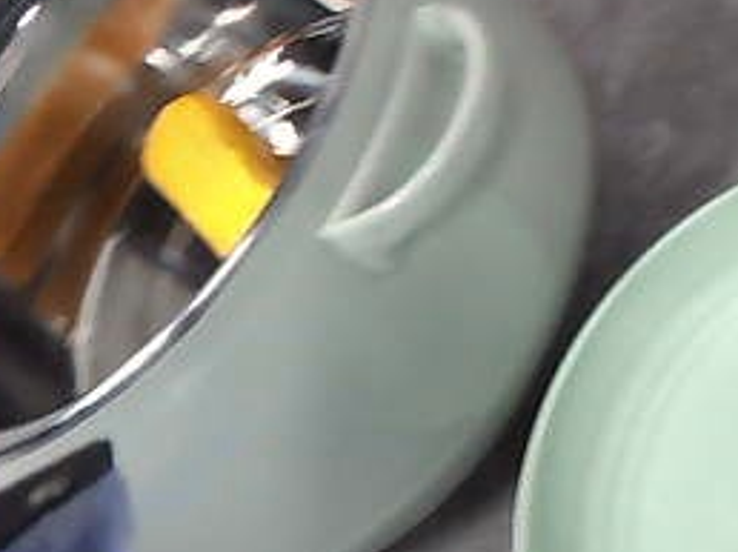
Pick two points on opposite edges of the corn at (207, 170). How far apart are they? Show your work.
True size ≈ 3.8 cm
Edge pixels: (173, 205), (250, 128)
Apparent size = √((250 - 173)² + (205 - 128)²) = 109 px
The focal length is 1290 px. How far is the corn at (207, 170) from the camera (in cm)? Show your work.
Distance = focal length × true size / apparent size = 1290 × 3.8 / 109 = 45.0 cm
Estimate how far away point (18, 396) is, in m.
0.426
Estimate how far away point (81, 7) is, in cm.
28.2
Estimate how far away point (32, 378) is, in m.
0.441
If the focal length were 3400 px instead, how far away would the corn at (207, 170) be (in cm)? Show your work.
Distance = focal length × true size / apparent size = 3400 × 3.8 / 109 = 118.5 cm
